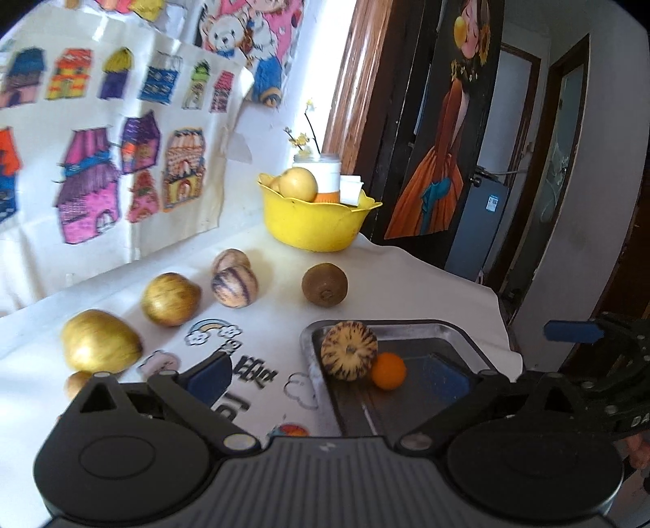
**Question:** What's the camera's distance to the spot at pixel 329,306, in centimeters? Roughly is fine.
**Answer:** 37

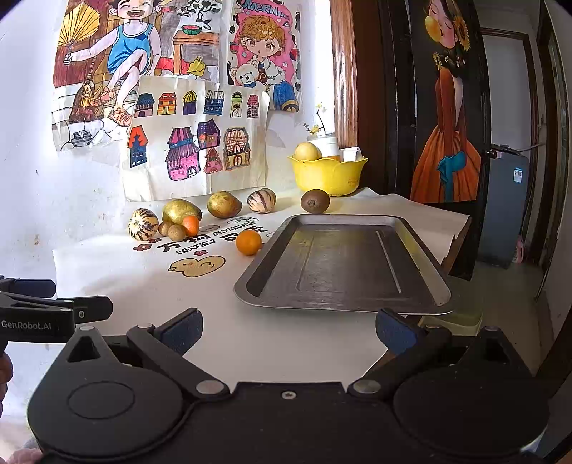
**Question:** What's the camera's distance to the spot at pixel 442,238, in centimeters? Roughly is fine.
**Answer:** 37

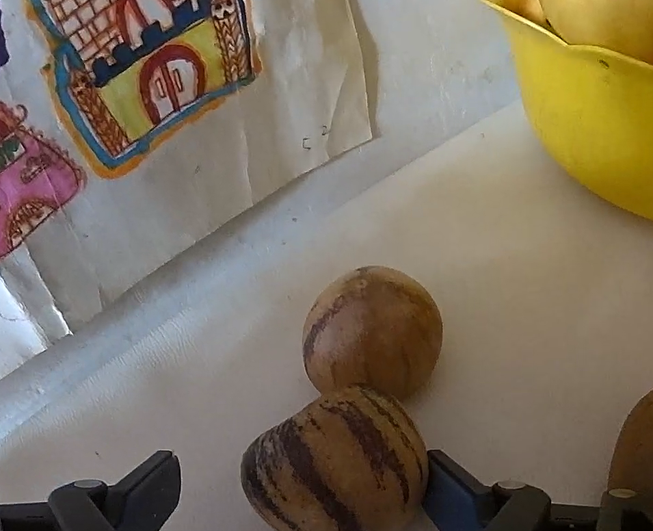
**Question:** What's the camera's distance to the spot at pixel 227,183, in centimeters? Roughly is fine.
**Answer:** 22

